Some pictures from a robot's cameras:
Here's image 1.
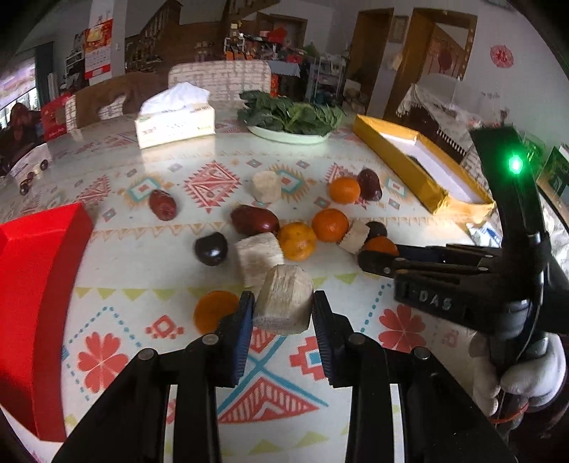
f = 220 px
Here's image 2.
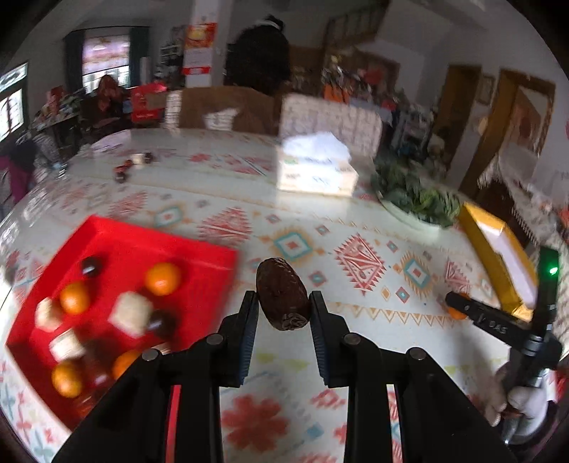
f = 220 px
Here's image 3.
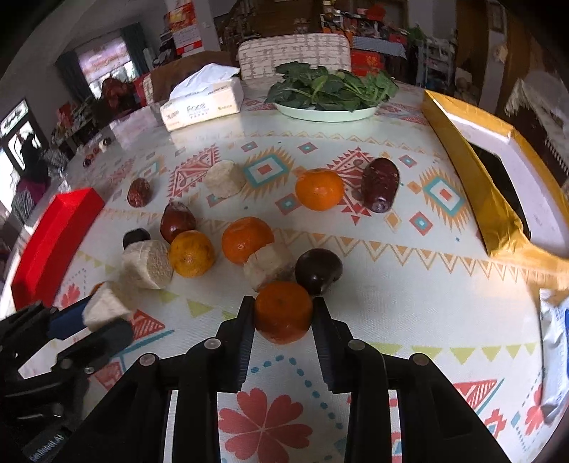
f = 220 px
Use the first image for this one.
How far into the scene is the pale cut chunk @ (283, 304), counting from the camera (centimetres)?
10.6 cm.
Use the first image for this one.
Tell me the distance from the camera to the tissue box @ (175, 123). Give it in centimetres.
29.6 cm.
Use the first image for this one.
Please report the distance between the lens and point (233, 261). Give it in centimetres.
18.5 cm.
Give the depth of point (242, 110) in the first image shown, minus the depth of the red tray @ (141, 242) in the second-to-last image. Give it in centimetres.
14.6 cm.
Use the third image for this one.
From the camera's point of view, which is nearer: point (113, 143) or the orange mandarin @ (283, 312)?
The orange mandarin @ (283, 312).
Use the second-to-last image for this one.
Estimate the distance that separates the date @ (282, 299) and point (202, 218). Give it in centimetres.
22.8 cm.
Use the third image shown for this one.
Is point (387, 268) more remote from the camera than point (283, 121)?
No.
